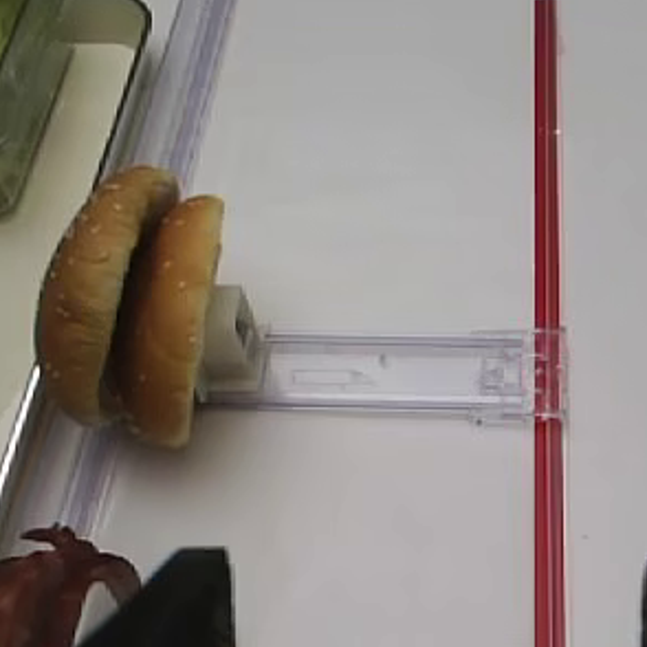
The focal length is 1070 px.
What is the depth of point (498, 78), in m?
0.506
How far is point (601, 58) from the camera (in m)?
0.512
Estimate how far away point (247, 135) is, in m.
0.489
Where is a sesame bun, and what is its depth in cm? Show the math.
Pixel: (78, 304)
Endpoints: (64, 411), (130, 167)
Apparent size = sqrt((130 - 64)^2 + (411 - 167)^2) = 253 px
Actual size ≈ 8.3 cm
Distance = focal length * actual size / apparent size = 1070 * 8.3 / 253 = 35.1 cm
